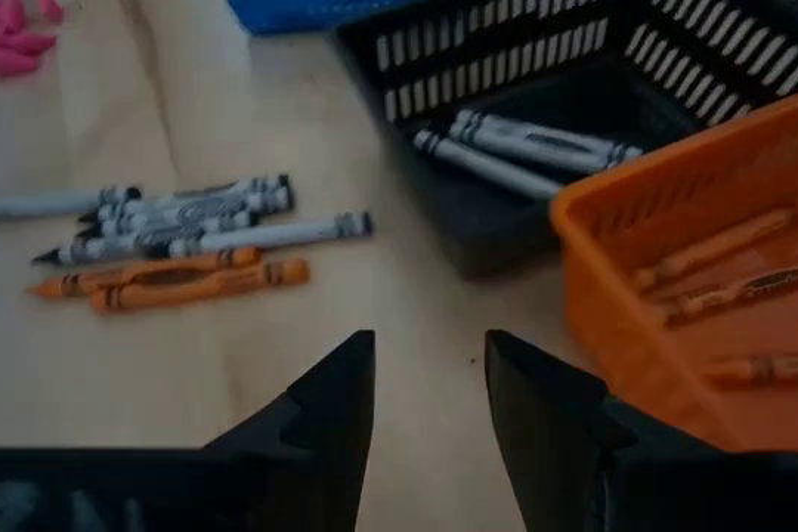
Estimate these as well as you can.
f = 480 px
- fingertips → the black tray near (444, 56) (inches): 5.6
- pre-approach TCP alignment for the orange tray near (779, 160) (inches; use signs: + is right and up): (4.5, 1.4)
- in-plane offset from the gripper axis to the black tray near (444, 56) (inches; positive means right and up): (0.4, 2.8)
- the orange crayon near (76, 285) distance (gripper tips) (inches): 6.0
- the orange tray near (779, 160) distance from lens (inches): 6.1
